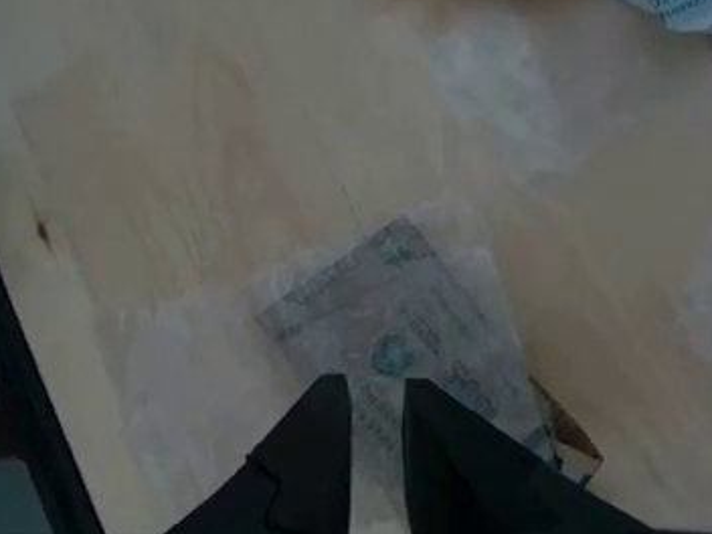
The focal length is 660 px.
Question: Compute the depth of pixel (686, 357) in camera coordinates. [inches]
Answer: 7.8

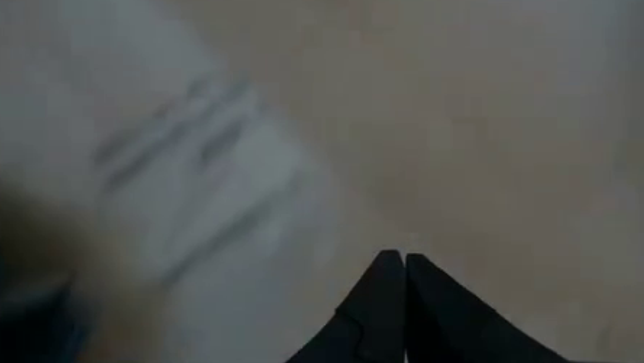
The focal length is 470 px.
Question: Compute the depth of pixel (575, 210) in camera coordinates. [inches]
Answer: 6.5

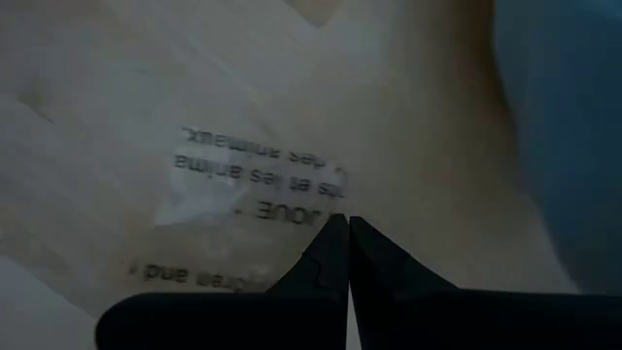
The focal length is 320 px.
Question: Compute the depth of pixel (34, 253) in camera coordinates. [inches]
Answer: 4.2

